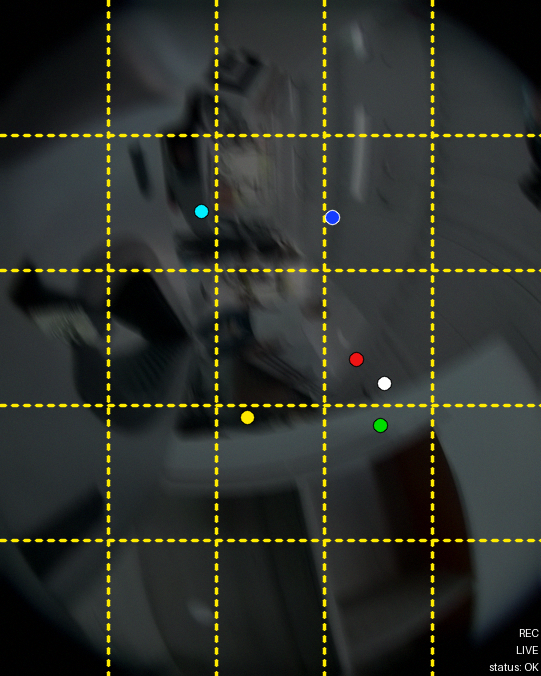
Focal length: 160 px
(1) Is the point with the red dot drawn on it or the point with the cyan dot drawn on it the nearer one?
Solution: point with the cyan dot drawn on it
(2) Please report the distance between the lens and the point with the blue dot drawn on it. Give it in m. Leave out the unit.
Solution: 2.54
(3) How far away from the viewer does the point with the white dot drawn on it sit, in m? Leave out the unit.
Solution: 2.12
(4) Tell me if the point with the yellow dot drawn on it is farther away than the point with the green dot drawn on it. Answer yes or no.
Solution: yes
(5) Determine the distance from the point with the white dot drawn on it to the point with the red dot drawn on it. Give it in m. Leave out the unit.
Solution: 0.62
